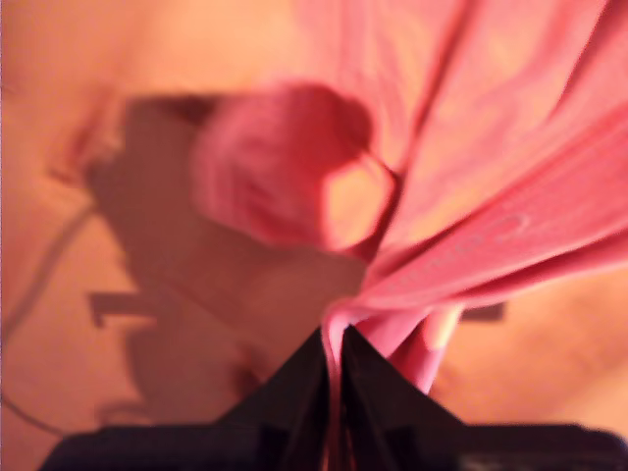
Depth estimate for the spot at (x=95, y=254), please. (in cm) 20.7 cm or so.
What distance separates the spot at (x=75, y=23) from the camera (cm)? I'd estimate 16.9 cm.
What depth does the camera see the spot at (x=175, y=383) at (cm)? Somewhere near 22.9 cm.
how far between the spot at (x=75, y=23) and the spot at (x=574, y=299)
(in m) It's about 0.222 m.
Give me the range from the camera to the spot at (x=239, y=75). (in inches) I'd say 6.6 in.
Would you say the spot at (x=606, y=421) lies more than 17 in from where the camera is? No.
